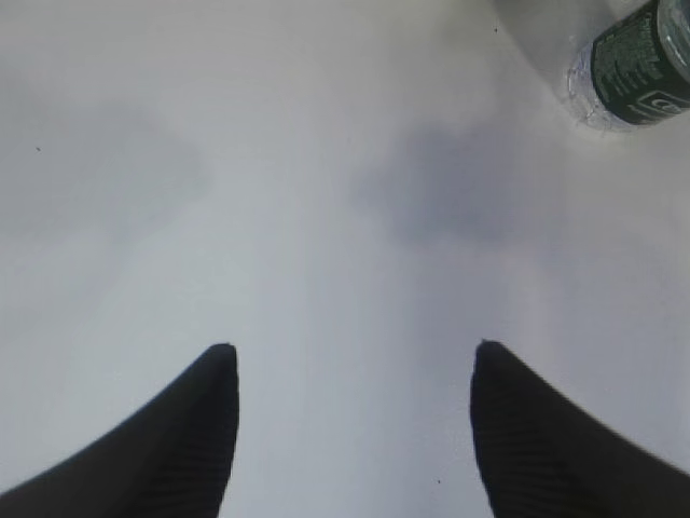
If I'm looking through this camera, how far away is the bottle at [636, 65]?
25.1 cm

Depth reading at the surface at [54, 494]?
6.6 cm

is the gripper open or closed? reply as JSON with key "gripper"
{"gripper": "open"}

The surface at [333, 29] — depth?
29.8 cm

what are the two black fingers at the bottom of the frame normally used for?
grasping objects

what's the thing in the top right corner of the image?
It looks like a clear bottle with a dark green label.

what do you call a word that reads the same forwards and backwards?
a palindrome

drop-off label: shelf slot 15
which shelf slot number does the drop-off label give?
The drop-off label gives shelf slot 15.

